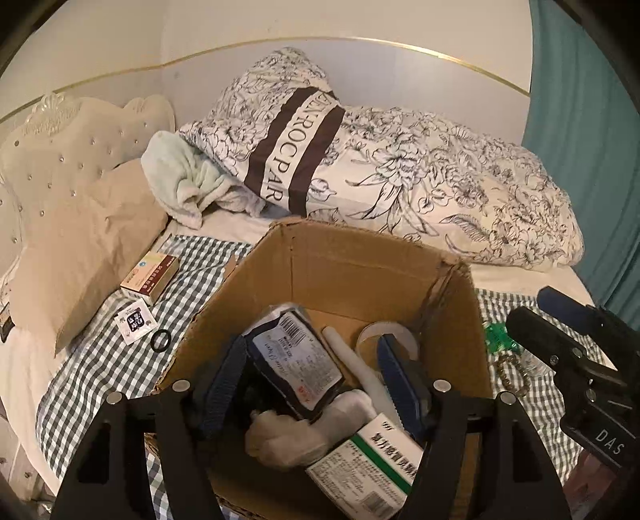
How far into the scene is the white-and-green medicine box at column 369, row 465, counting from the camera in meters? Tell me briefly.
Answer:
Roughly 0.138 meters from the viewpoint.
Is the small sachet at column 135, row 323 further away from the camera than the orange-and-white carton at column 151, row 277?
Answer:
Nope
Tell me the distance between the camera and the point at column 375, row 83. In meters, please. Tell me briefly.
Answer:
Its depth is about 0.838 meters.
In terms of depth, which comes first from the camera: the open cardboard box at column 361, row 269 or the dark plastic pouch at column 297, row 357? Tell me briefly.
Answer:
The dark plastic pouch sits closer.
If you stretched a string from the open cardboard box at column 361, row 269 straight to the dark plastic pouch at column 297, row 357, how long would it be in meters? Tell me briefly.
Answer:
I'd say 0.128 meters.
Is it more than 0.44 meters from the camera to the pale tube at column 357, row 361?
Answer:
Nope
